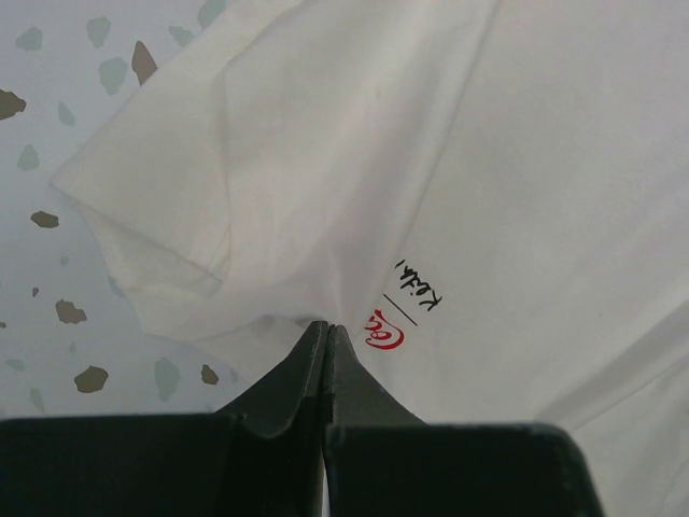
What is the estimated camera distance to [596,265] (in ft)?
0.75

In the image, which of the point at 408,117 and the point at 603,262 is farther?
the point at 603,262

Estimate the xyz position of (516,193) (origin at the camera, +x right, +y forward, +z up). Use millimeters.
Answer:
(87, 221, 36)

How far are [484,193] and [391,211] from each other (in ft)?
0.17

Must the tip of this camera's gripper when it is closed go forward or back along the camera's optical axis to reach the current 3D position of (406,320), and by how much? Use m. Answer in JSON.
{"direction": "forward", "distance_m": 0.081}

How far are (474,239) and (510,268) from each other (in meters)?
0.03

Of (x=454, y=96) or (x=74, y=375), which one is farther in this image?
(x=74, y=375)

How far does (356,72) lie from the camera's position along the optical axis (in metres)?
0.20

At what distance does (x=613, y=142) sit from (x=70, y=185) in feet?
0.93

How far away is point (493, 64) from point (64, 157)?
223 millimetres

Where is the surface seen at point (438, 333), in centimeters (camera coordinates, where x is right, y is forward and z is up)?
(4.8, 23.1, -3.9)

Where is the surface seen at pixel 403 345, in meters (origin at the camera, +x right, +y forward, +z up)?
(0.028, 0.232, -0.046)

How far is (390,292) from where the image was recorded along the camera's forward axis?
22.7 centimetres

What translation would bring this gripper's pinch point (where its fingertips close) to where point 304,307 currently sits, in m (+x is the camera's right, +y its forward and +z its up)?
(-0.016, 0.068, 0.001)

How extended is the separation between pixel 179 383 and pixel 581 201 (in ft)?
0.79

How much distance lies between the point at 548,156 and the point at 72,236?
253mm

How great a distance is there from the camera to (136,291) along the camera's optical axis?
0.22 meters

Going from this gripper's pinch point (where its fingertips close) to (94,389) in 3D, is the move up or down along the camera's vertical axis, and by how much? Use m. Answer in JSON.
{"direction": "down", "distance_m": 0.046}

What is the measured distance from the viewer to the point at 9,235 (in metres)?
0.22

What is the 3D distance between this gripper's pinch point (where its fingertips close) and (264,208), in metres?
0.09

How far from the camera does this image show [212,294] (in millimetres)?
219

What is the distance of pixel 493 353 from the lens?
9.22 inches

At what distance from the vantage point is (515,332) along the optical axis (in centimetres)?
23.3

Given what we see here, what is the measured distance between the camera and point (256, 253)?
0.699 ft
